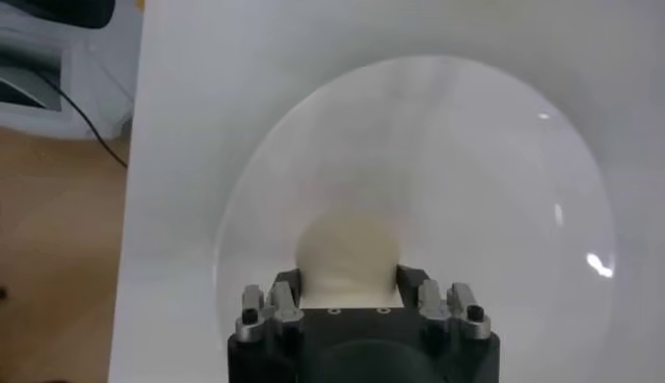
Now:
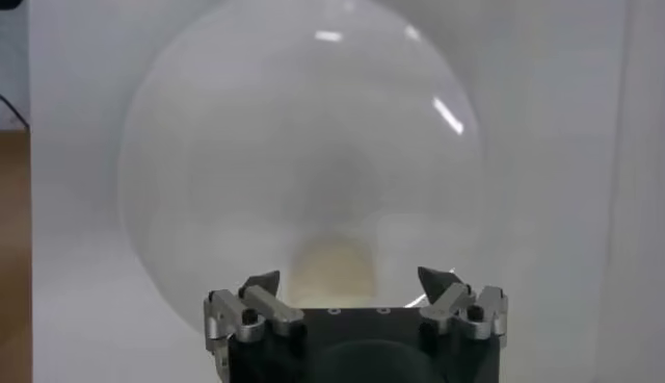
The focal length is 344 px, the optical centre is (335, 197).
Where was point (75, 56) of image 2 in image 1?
[179, 120]
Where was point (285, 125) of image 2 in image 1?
[393, 204]
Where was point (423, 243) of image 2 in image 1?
[533, 344]
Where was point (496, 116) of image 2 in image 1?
[629, 199]
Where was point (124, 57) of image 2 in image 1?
[228, 122]
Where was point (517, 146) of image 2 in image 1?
[652, 235]
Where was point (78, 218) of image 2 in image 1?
[164, 294]
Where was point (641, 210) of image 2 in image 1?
out of view
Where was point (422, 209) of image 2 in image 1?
[535, 306]
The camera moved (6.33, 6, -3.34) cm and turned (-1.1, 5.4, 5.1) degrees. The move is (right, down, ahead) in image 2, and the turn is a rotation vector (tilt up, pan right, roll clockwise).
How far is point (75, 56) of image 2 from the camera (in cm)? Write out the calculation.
Match in image 1: (179, 120)
Lens distortion: small
Corrected for the turn = (179, 120) rotated by (1.1, -5.4, -5.1) degrees = (130, 125)
Disparity in y = 125 − 56 = 69 px
Pixels from centre = 125 − 197 = -72 px
Depth = (focal length × move down − pixels from centre × move ahead) / disparity = (344 × 6 − (-72) × (-3.34)) / 69 = (2064 − 240.48) / 69 = 1823.52 / 69 = 26.4 cm
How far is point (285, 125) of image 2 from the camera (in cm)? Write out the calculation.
Match in image 1: (393, 204)
Lens distortion: small
Corrected for the turn = (393, 204) rotated by (1.1, -5.4, -5.1) degrees = (360, 194)
Disparity in x = 360 − 285 = 75 px
Pixels from centre = 360 − 335 = 25 px
Depth = (focal length × move right − pixels from centre × move ahead) / disparity = (344 × 6.33 − 25 × (-3.34)) / 75 = (2177.52 − (-83.5)) / 75 = 2261.02 / 75 = 30.1 cm
